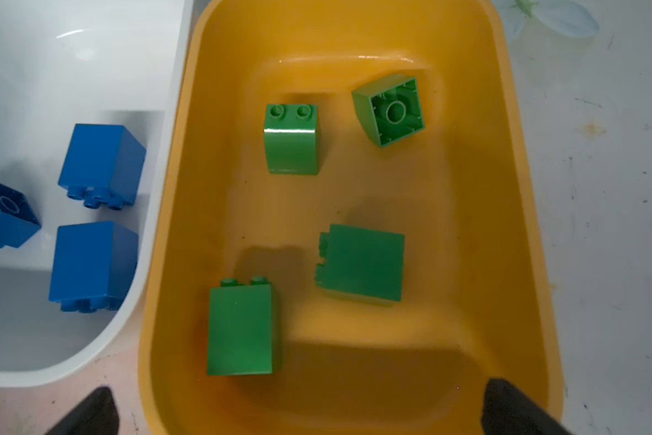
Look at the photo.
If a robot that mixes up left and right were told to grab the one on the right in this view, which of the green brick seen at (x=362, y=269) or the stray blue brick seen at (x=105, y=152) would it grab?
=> The stray blue brick
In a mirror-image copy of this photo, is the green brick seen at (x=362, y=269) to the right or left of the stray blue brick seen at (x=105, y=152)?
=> Left
